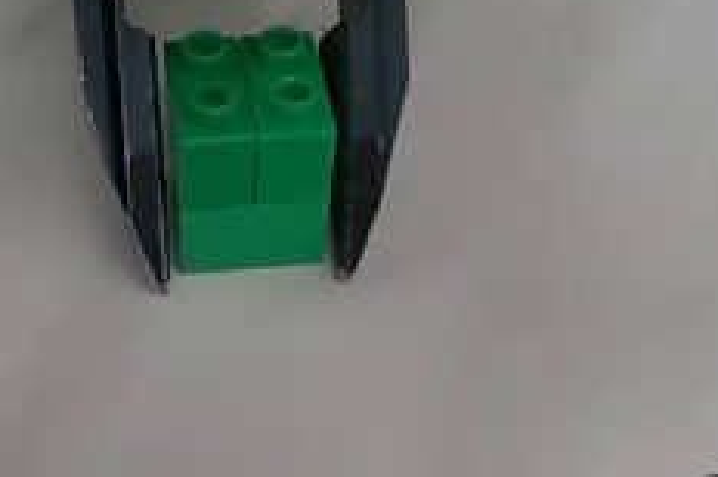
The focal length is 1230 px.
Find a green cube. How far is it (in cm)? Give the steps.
Pixel: (215, 140)
Opposite edges: (206, 31), (218, 207)
Apparent size = √((218 - 206)² + (207 - 31)²) = 176 px
Actual size ≈ 3.5 cm
Distance from the camera = focal length · actual size / apparent size = 1230 · 3.5 / 176 = 24.5 cm
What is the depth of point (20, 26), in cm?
30.3
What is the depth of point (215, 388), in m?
0.241
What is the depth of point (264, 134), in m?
0.229
